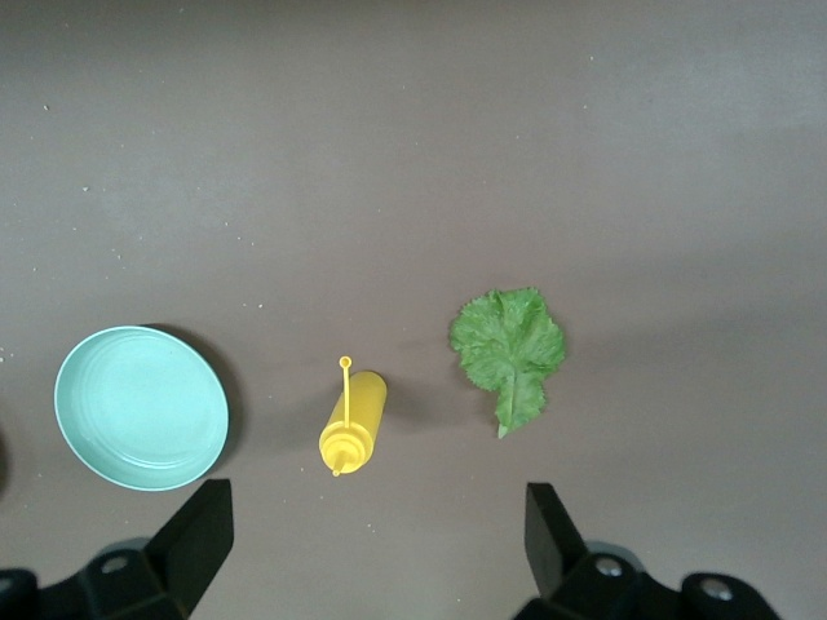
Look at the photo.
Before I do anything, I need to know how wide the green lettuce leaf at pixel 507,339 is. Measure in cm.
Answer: 11.0 cm
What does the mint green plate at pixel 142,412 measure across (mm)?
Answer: 198 mm
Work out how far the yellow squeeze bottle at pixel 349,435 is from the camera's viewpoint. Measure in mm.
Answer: 288 mm
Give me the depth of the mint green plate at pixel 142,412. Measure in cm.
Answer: 58.0 cm
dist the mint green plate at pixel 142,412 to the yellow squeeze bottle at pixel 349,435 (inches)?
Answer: 16.1 in
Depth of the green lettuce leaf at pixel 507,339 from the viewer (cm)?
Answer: 54.4 cm
